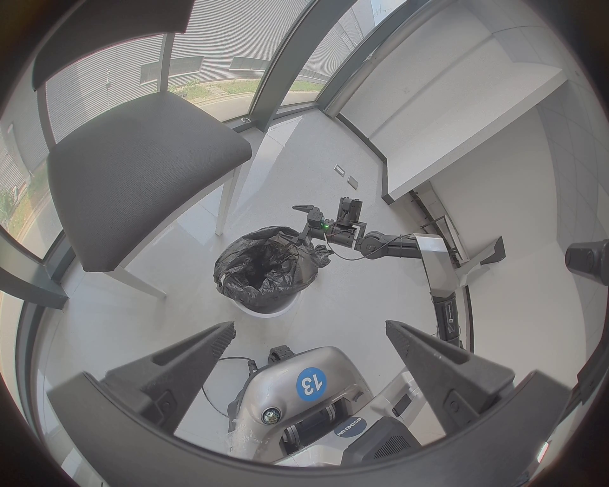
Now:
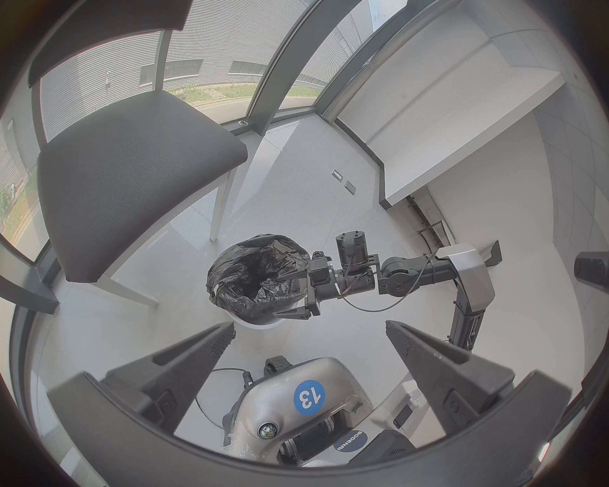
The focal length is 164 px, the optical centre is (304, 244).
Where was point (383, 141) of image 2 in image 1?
[386, 136]
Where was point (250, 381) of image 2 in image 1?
[255, 369]
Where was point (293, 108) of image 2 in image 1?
[295, 104]
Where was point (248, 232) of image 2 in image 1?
[253, 226]
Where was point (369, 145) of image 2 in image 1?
[372, 139]
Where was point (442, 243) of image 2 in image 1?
[446, 238]
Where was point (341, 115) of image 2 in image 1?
[343, 110]
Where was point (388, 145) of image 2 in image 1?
[391, 140]
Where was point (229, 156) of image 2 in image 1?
[235, 154]
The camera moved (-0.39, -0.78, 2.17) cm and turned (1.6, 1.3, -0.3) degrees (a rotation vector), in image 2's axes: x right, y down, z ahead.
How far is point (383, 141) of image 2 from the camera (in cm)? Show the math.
In image 1: (386, 136)
Lens distortion: too large to triangulate
Estimated depth ≈ 221.5 cm
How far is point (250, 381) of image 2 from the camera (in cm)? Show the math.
In image 1: (255, 369)
Lens distortion: too large to triangulate
Estimated depth ≈ 39.6 cm
